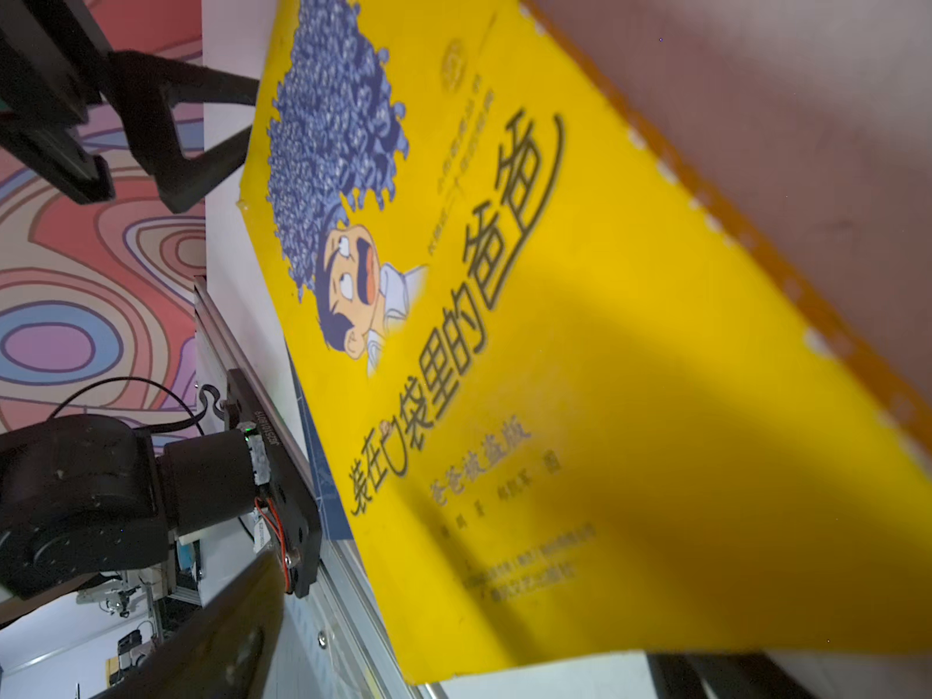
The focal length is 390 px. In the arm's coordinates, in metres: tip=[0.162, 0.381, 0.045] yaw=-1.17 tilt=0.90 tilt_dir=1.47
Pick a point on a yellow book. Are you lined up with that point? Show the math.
Yellow book: pixel (656, 350)
Spot straight below the gripper: (488, 556)
Error right in the picture ≈ 0.042 m
Error up in the picture ≈ 0.053 m
Picture right, in the arm's axes = (cos(yaw), sin(yaw)) = (cos(-1.17), sin(-1.17)) = (0.390, -0.921)
Picture up, in the arm's axes = (-sin(yaw), cos(yaw)) = (0.921, 0.390)
Move = error right × picture right + error up × picture up = 0.042 × (0.390, -0.921) + 0.053 × (0.921, 0.390) = (0.065, -0.018) m
New position = tip + move = (0.162, 0.381) + (0.065, -0.018) = (0.227, 0.363) m
Distance to move = √(0.065² + (-0.018)²) = 0.067 m
Lined up (within 0.02 m)? 0.067 ≥ 0.02, so no
